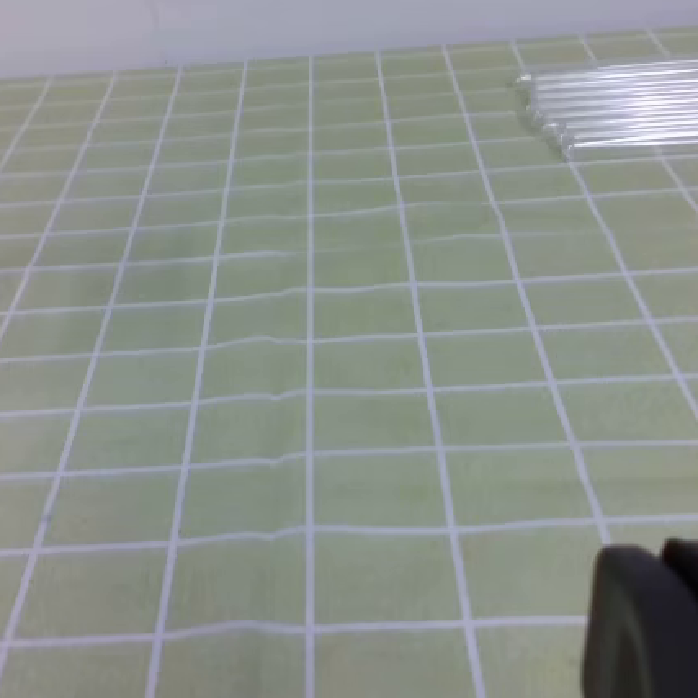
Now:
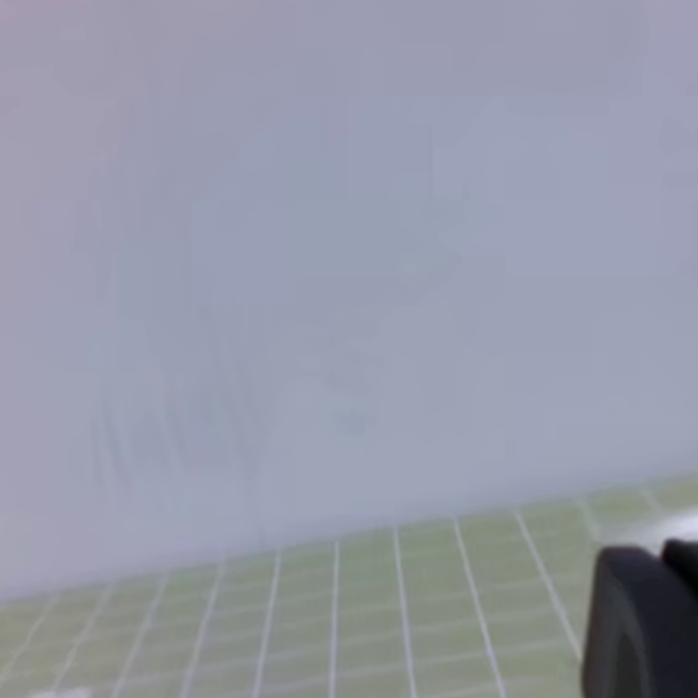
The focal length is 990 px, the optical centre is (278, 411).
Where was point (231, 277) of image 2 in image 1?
out of view
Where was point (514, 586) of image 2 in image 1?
[430, 119]
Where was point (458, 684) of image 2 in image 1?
[358, 204]
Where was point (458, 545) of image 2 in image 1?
[377, 77]
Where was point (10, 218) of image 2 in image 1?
out of view
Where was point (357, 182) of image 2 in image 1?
out of view
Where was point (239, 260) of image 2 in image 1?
out of view
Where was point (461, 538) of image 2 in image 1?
[382, 71]
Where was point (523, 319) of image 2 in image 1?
out of view
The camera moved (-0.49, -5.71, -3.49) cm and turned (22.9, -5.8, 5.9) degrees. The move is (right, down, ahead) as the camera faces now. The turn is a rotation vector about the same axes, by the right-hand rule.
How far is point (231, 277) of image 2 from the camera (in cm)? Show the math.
In image 1: out of view, so can't triangulate
Depth by eye ≈ 75.5 cm
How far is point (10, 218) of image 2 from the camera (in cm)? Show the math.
In image 1: out of view, so can't triangulate
Depth by eye ≈ 75.4 cm
